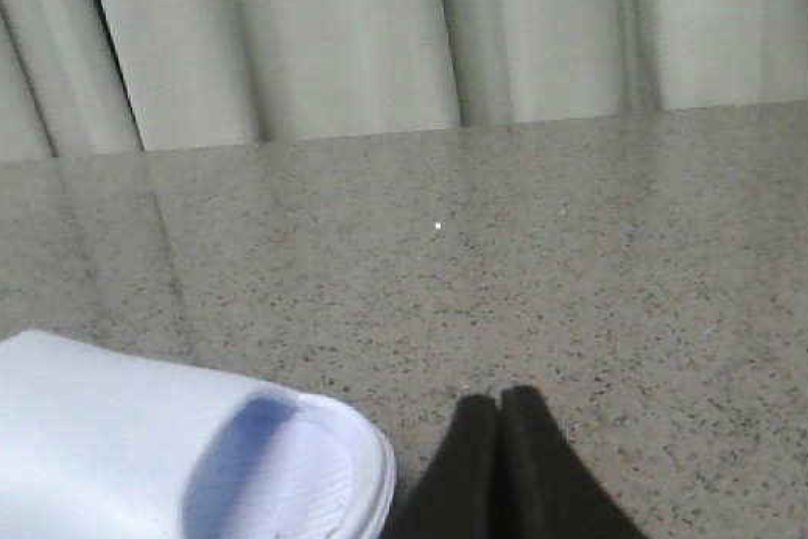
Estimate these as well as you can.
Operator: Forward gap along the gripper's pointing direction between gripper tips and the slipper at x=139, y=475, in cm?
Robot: 6.7
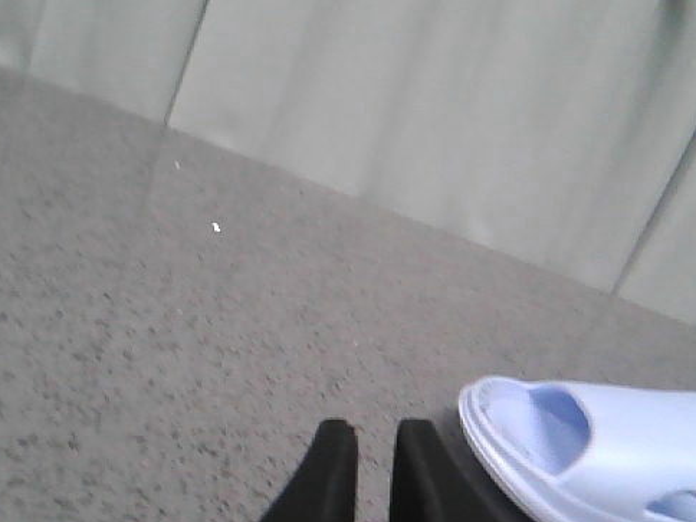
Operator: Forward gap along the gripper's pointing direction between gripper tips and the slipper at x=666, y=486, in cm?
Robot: 13.0
